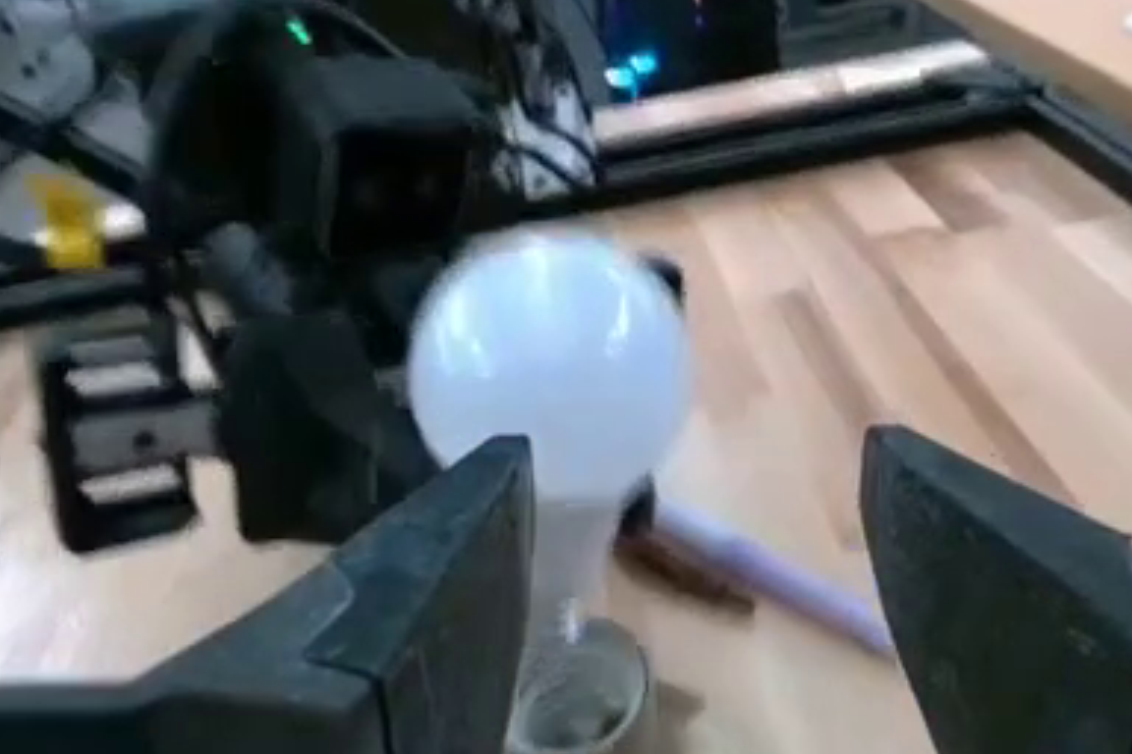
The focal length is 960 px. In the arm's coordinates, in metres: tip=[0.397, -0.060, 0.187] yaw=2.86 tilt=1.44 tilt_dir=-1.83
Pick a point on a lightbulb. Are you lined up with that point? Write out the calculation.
Lightbulb: at (549, 372)
Where the gripper would land if lowered straight down: below the picture
Gap right in the picture ≈ -0.030 m
Gap up in the picture ≈ 0.075 m
Picture right, in the arm's axes = (cos(yaw), sin(yaw)) = (cos(2.86), sin(2.86)) = (-0.961, 0.278)
Picture up, in the arm's axes = (-sin(yaw), cos(yaw)) = (-0.278, -0.961)
Move = gap right × picture right + gap up × picture up = -0.030 × (-0.961, 0.278) + 0.075 × (-0.278, -0.961) = (0.008, -0.080) m
New position = tip + move = (0.397, -0.060) + (0.008, -0.080) = (0.405, -0.140) m
Distance to move = √(0.008² + (-0.080)²) = 0.080 m
Lined up (within 0.02 m)? 0.080 ≥ 0.02, so no
